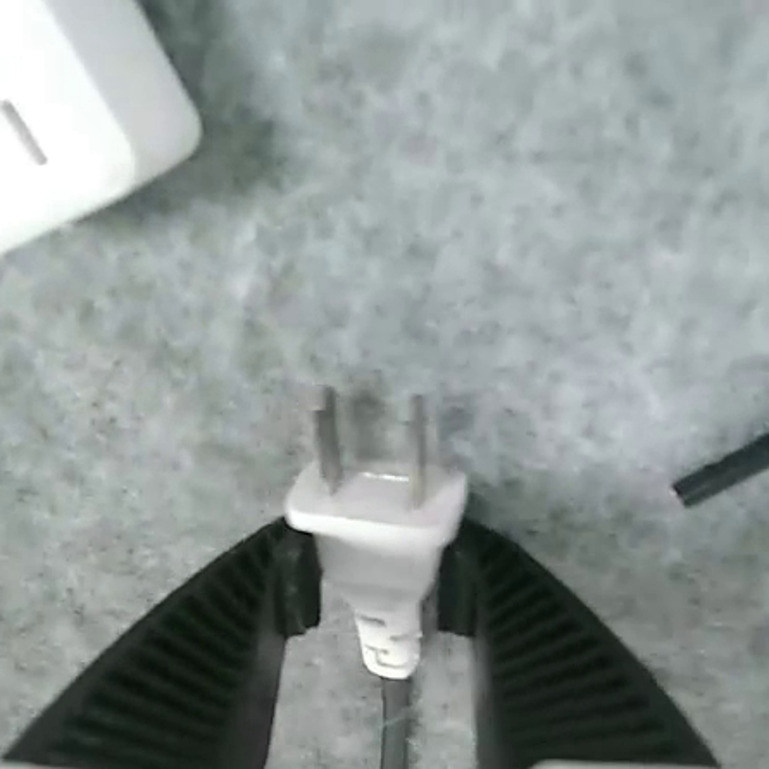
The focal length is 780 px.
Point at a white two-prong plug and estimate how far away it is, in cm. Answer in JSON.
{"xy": [383, 521], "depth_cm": 10.6}
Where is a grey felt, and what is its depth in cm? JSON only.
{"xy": [628, 228], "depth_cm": 8.9}
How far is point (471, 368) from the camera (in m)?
0.101
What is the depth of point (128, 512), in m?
0.126
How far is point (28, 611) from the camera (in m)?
0.143
